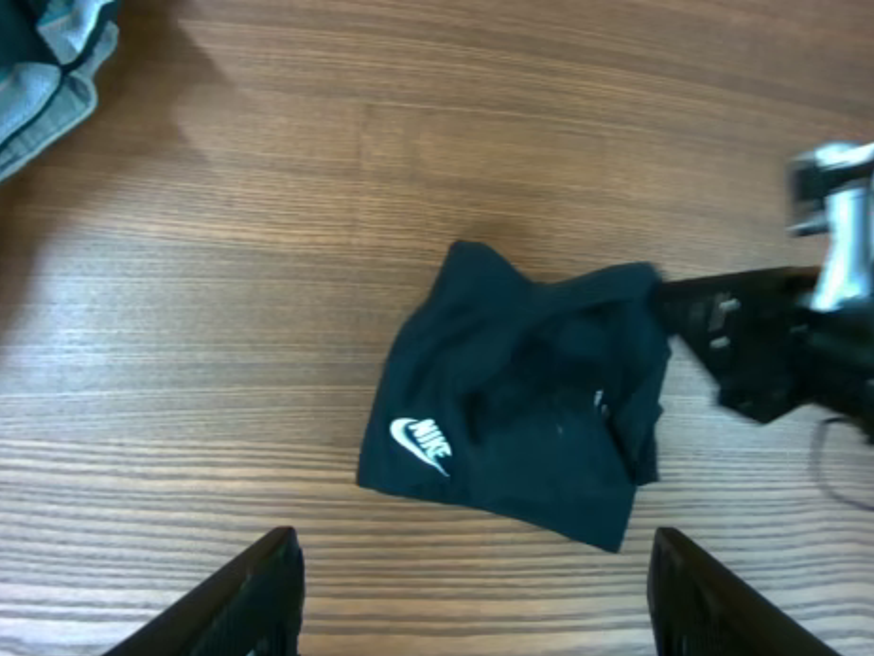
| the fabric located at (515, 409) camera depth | 38.9 cm |
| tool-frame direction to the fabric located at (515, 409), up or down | Down |
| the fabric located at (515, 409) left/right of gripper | Right |
